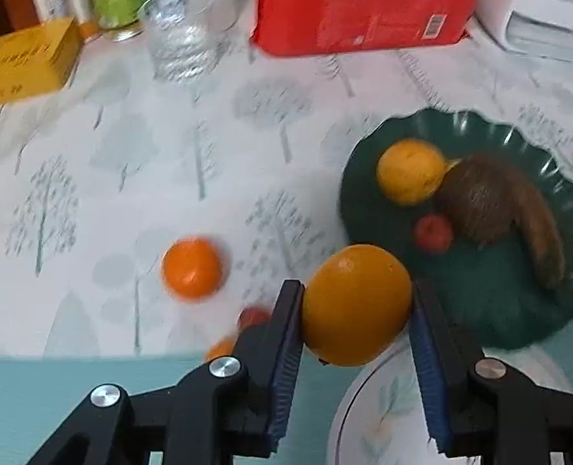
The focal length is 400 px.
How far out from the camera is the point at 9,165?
363 mm

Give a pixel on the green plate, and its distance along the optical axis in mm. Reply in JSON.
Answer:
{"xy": [489, 129], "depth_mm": 356}

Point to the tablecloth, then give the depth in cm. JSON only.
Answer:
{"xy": [124, 142], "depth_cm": 37.7}

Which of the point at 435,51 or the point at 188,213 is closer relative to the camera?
the point at 188,213

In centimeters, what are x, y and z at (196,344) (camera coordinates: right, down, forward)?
(-6.7, 8.2, 28.2)

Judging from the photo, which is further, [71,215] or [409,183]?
[71,215]

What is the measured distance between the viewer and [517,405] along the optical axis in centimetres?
6.0

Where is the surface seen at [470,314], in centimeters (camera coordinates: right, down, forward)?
(13.8, 6.6, 27.8)

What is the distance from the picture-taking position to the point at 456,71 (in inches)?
17.22

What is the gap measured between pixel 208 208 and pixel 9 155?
0.852 ft

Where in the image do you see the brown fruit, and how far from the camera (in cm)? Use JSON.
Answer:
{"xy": [483, 200], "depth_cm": 27.6}

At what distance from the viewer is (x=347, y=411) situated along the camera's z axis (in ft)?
0.844

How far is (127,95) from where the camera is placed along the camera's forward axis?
1.351 ft

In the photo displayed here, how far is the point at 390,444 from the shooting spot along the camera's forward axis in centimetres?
24.4

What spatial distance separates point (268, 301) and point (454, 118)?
0.824 ft

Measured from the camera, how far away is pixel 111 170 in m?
0.359

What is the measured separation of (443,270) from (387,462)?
0.511ft

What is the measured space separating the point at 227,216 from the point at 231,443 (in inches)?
10.79

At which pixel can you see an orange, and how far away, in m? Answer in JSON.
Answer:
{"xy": [356, 305], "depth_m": 0.103}

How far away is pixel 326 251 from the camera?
320 millimetres

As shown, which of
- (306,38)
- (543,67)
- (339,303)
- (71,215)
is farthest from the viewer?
(543,67)
